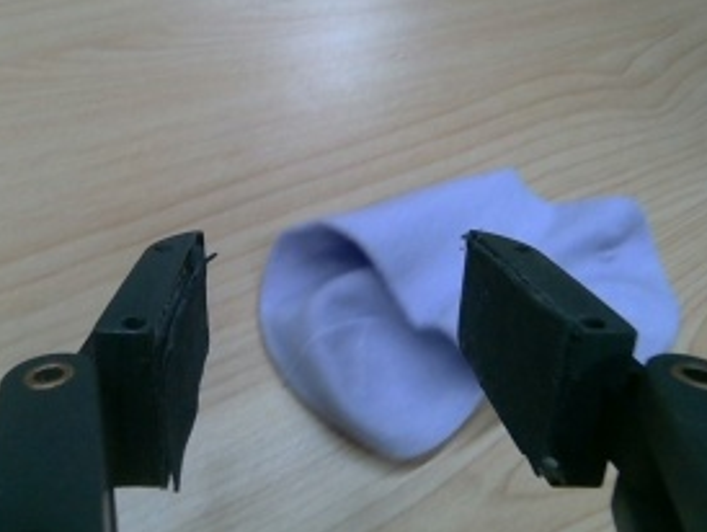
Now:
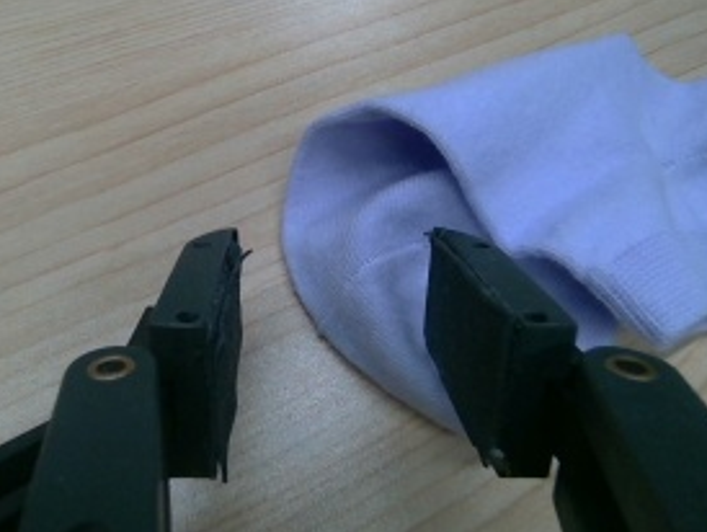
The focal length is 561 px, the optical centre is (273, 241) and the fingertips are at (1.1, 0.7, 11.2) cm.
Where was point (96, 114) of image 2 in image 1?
[124, 217]
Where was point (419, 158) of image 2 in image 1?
[353, 260]
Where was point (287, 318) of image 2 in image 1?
[258, 371]
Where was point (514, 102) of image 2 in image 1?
[424, 219]
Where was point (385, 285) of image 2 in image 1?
[330, 347]
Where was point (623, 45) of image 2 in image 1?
[507, 177]
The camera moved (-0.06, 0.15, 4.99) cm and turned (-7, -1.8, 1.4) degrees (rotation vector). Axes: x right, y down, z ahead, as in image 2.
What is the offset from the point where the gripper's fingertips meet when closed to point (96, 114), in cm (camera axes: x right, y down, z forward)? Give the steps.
In image 1: (124, 217)
Lens distortion: small
With the camera's turn undone = (124, 217) rotated by (7, 1.8, -1.4) degrees = (140, 152)
Shift in x = 140 - 96 = 44 px
Pixels from centre = 140 - 273 = -133 px
Depth = (focal length * move right - pixels from centre * move ahead) / shift = (561 * (-0.06) - (-133) * 4.99) / 44 = (-33.66 - (-663.67)) / 44 = 630.01 / 44 = 14.3 cm
Right of the camera = (x - centre x) * depth / focal length = (96 - 273) * 14.3 / 561 = -4.5 cm
Down from the camera = (y - centre y) * depth / focal length = (114 - 241) * 14.3 / 561 = -3.2 cm
Offset = (right, down, depth) - fingertips = (-4.5, -3.2, 14.3) - (1.1, 0.7, 11.2) = (-5.6, -3.9, 3.1) cm
Would the fingertips close on that exact spot? no
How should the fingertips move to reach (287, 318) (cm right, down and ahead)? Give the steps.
In image 1: (258, 371)
Lens distortion: small
With the camera's turn undone = (258, 371) rotated by (7, 1.8, -1.4) degrees = (278, 301)
Shift in y = 301 - 318 = -17 px
Pixels from centre = 301 - 241 = 60 px
Depth = (focal length * move down - pixels from centre * move ahead) / shift = (561 * 0.15 - 60 * 4.99) / (-17) = (84.15 - 299.4) / (-17) = -215.25 / (-17) = 12.7 cm
Right of the camera = (x - centre x) * depth / focal length = (287 - 273) * 12.7 / 561 = 0.3 cm
Down from the camera = (y - centre y) * depth / focal length = (318 - 241) * 12.7 / 561 = 1.7 cm
Offset = (right, down, depth) - fingertips = (0.3, 1.7, 12.7) - (1.1, 0.7, 11.2) = (-0.8, 1.0, 1.5) cm
Would the fingertips close on that exact spot? maybe
